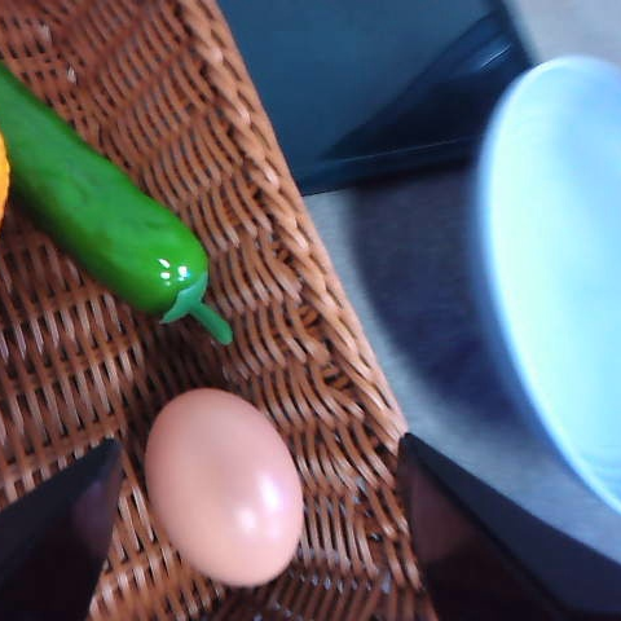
Does the basket at x=66, y=369 come after or before the image centre in a left-to-right scan? before
Sweeping upward from the bottom border of the picture, would the egg at x=221, y=475 be reached before the pepper at x=132, y=245? yes
